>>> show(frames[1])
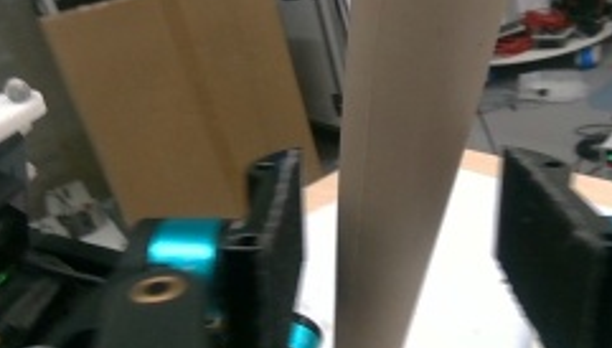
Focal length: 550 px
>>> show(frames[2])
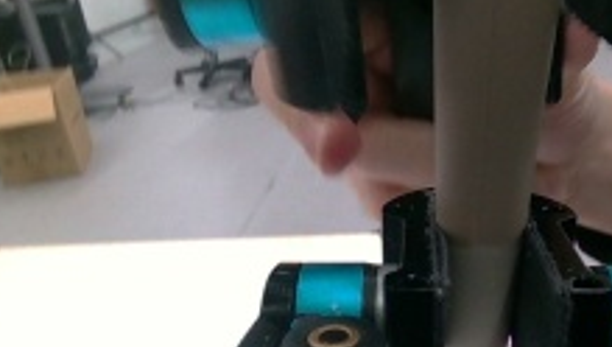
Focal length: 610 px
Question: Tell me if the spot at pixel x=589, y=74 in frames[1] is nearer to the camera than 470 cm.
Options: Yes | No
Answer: Yes

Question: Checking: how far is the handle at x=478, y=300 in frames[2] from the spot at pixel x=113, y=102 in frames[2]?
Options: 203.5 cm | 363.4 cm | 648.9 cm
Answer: 363.4 cm

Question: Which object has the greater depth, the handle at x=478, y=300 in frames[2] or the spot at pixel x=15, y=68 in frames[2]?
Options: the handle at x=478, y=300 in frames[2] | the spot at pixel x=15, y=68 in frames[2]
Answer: the spot at pixel x=15, y=68 in frames[2]

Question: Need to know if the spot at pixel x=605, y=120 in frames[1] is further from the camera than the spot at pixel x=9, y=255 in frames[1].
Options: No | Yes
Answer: Yes

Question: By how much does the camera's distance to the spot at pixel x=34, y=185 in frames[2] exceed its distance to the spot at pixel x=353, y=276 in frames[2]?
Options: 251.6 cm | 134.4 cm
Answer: 251.6 cm

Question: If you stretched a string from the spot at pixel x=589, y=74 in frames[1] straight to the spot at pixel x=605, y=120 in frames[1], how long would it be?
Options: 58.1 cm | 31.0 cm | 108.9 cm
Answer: 58.1 cm

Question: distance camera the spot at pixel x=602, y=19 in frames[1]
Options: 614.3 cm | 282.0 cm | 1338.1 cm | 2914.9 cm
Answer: 282.0 cm

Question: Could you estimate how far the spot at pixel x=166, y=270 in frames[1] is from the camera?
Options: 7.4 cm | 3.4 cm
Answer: 7.4 cm

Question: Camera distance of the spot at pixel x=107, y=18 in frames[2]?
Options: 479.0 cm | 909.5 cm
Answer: 479.0 cm

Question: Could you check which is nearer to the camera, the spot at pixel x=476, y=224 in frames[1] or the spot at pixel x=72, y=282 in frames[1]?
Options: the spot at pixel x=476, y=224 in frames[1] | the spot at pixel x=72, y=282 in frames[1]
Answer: the spot at pixel x=72, y=282 in frames[1]

